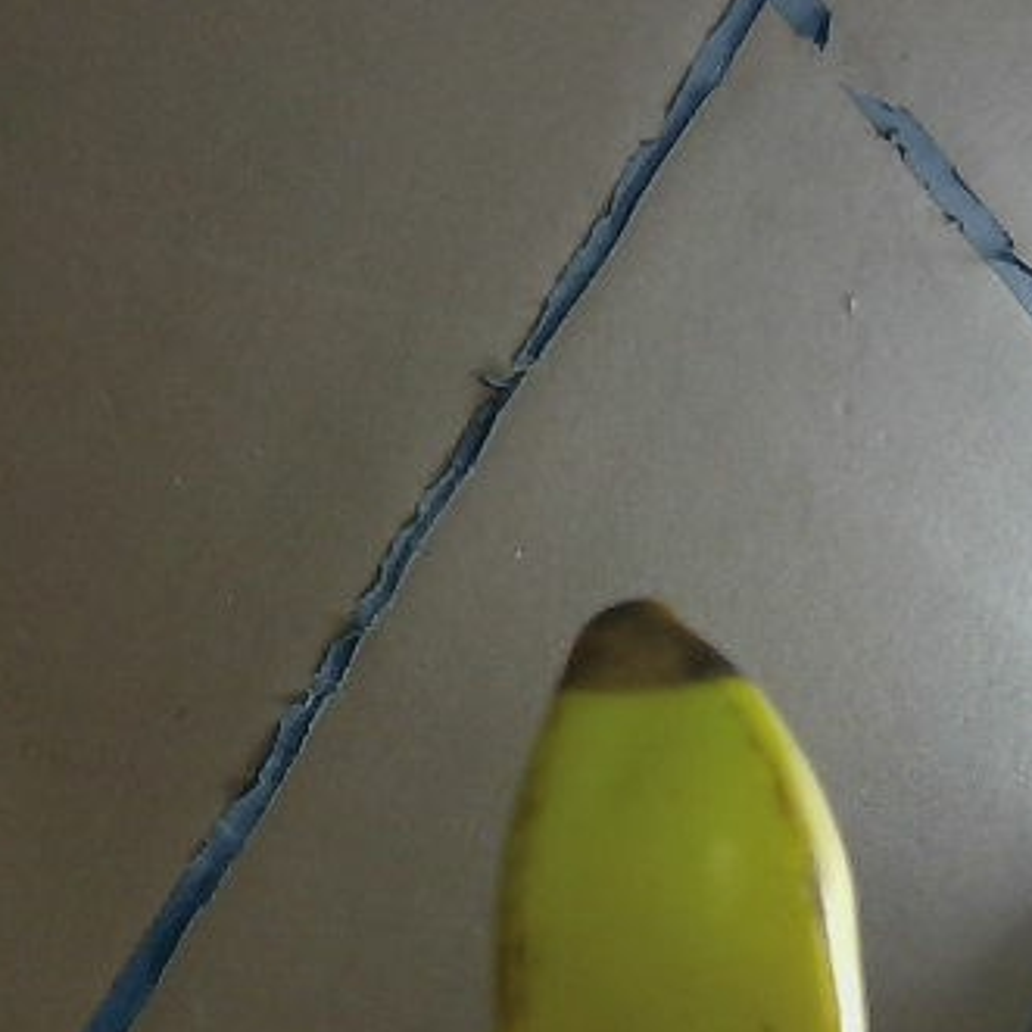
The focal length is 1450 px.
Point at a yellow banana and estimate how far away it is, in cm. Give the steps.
Position in the image: (678, 964)
Opposite edges: (500, 919), (855, 919)
Apparent size = 855 - 500 = 355 px
Real size ≈ 4.7 cm
Distance = focal length · real size / apparent size = 1450 · 4.7 / 355 = 19.2 cm
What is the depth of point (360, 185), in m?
0.28
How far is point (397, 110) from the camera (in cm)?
27.8
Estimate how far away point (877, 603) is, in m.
0.42
